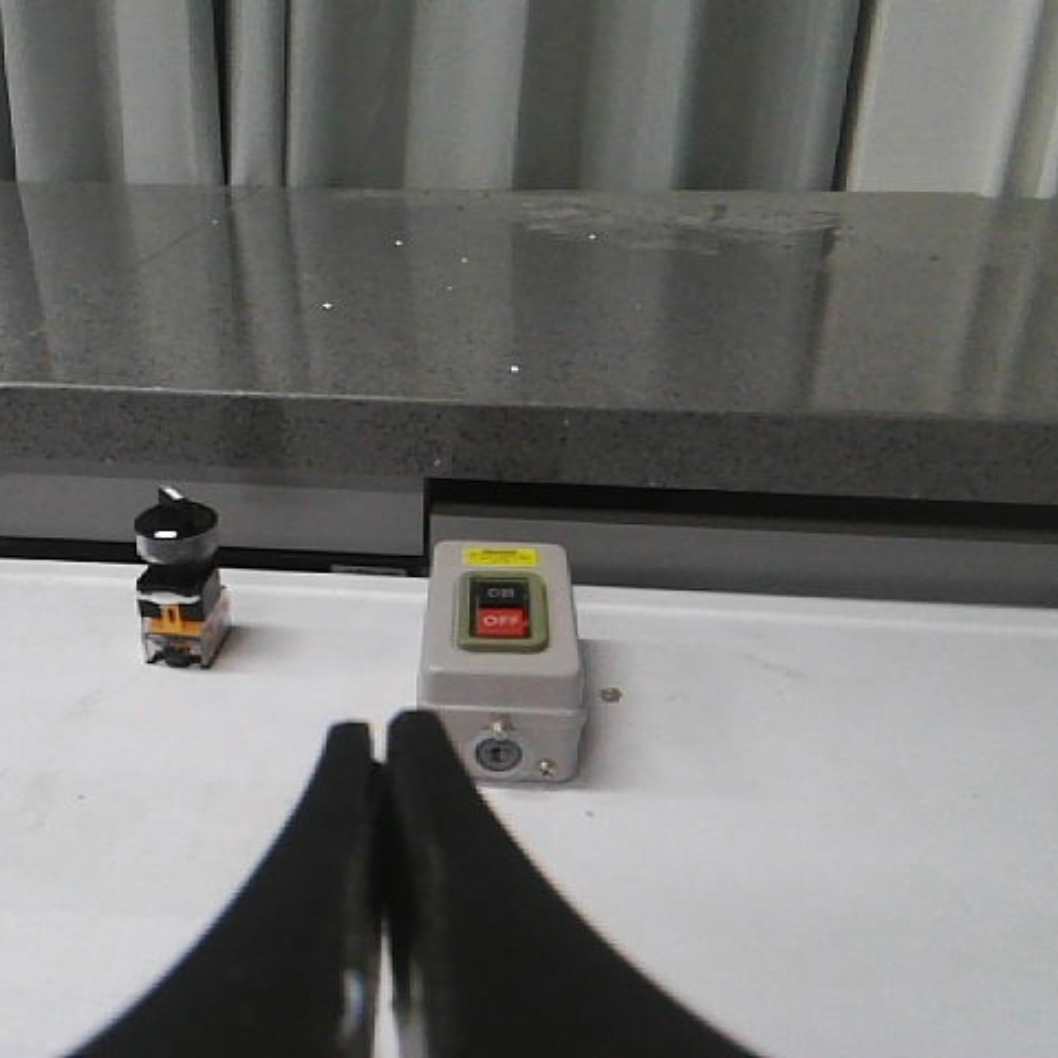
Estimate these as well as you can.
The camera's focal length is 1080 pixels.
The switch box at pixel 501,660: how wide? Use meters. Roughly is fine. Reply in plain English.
The width of the switch box at pixel 501,660 is 0.06 m.

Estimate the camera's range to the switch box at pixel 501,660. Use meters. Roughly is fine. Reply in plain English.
Measured from the camera, the switch box at pixel 501,660 is 0.38 m away.

